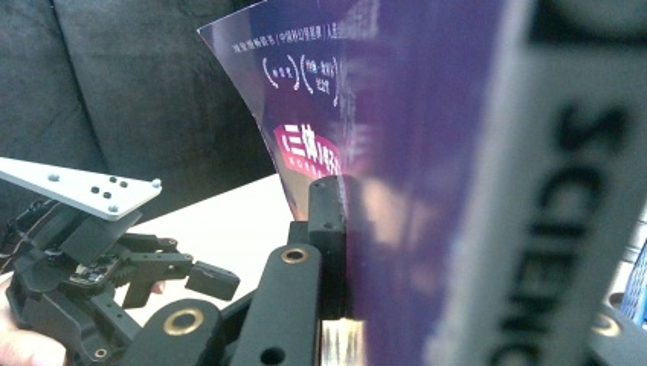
Question: Does point (159, 121) fall at a range of less than 200 centimetres from the camera?
Answer: Yep

Question: Estimate the camera's range to point (225, 211). Give it in cm. Round it. Spell it out.
Answer: Fifty-five centimetres

Question: Could you work out the distance between point (136, 37) and point (28, 238)? Give it in cm. Round it. Spell it out.
Answer: One hundred ten centimetres

